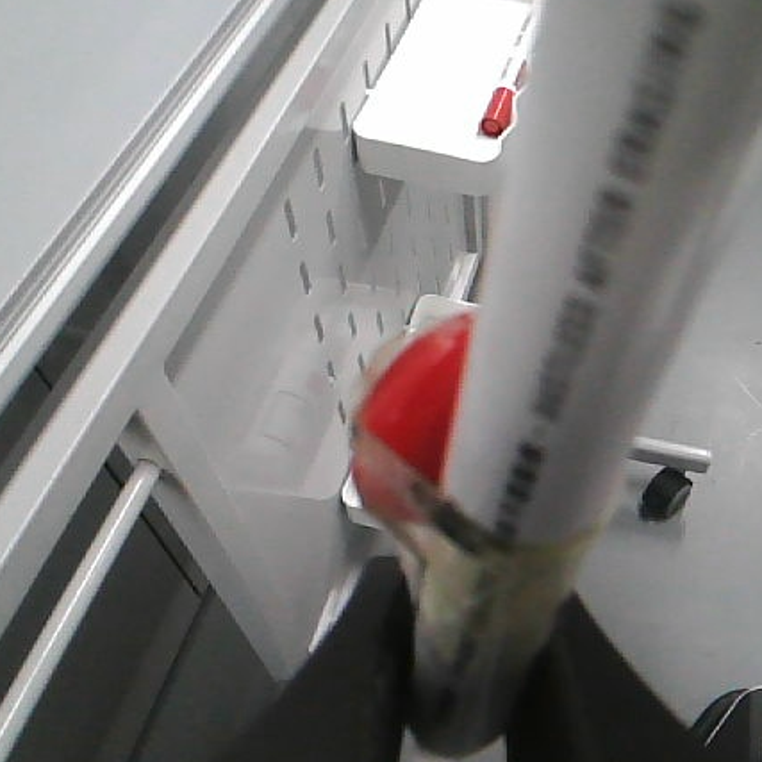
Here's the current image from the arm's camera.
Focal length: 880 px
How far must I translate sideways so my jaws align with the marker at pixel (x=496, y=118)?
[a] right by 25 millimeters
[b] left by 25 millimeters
a

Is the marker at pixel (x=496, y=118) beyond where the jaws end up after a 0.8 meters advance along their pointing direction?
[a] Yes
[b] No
b

